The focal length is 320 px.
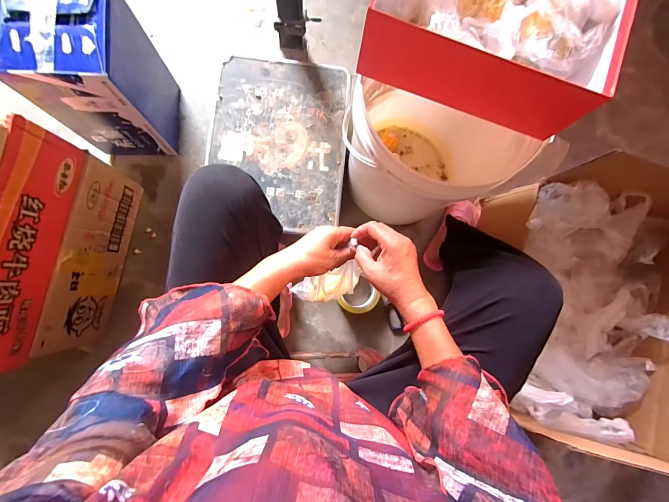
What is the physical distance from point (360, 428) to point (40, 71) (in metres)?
0.69

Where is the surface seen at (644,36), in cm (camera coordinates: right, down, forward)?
(94.2, -65.2, 95.7)

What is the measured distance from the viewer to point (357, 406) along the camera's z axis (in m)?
0.35

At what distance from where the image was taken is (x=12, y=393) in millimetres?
723

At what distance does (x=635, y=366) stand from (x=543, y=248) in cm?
30.4

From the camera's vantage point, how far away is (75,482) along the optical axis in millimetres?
199

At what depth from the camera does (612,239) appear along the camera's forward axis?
630 millimetres

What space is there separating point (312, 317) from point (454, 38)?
61.8 centimetres

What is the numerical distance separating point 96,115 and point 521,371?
0.84 metres

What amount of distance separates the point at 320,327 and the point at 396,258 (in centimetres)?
44.5

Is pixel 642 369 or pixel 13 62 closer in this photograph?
pixel 13 62

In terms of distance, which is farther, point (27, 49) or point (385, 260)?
point (27, 49)

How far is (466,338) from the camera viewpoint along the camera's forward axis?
15.29 inches

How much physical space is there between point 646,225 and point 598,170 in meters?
0.17

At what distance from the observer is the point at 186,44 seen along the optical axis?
0.83 m

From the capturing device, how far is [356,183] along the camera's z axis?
0.75 m

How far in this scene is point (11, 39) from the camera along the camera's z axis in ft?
1.59

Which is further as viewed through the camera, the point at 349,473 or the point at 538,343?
the point at 538,343

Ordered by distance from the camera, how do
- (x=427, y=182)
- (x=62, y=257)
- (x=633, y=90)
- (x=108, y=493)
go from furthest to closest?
(x=633, y=90) > (x=62, y=257) > (x=427, y=182) > (x=108, y=493)

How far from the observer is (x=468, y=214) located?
0.79 m

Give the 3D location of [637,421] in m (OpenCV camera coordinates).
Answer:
(0.605, 0.340, 0.630)

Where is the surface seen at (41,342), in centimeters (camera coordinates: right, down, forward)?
(-52.1, 16.3, 56.2)

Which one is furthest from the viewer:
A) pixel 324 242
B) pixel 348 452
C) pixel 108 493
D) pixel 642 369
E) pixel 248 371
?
pixel 642 369
